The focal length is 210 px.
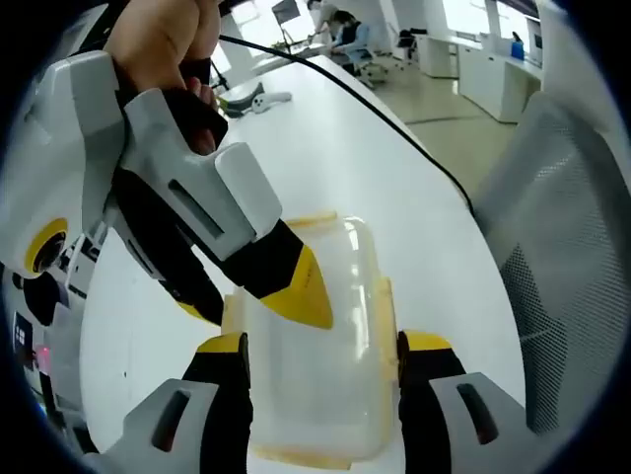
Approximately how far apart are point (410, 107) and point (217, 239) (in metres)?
2.539

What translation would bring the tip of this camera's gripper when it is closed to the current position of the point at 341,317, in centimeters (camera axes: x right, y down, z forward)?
(2.2, 2.4, 6.2)

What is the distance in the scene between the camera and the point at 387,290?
0.123 metres

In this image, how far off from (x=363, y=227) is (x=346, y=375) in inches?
6.14

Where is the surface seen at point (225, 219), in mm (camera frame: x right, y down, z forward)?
(-31, -6, 63)

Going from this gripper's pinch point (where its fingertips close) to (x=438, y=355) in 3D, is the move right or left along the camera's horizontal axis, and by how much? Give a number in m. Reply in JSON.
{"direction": "right", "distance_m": 0.053}

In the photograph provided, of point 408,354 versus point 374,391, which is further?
point 374,391

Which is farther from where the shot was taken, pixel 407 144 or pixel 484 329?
pixel 407 144

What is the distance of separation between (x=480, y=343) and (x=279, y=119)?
592mm

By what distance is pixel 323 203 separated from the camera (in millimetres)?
271

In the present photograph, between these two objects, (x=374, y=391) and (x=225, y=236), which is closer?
(x=225, y=236)

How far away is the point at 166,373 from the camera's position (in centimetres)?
18.7

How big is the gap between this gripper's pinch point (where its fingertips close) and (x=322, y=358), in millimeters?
75

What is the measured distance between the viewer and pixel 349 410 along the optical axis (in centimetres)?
13.6

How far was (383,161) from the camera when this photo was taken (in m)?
0.286

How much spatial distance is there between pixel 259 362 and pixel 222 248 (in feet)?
0.556

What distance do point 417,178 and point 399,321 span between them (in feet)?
0.609

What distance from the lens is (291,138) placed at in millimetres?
399

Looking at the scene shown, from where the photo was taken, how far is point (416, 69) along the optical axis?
8.784ft

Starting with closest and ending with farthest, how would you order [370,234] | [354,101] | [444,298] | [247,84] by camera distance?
[444,298], [370,234], [354,101], [247,84]

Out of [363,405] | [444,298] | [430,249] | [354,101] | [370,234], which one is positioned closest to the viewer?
[363,405]

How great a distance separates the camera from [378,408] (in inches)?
5.14

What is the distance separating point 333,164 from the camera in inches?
12.21

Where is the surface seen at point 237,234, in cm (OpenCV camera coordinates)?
(-2.8, -0.1, 6.6)

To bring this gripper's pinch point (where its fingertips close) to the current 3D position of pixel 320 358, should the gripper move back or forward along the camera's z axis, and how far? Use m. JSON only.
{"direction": "forward", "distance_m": 0.045}

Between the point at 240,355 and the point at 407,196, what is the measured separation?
24.2 centimetres

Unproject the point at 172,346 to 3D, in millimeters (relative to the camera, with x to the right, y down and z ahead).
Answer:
(-211, 153, 211)
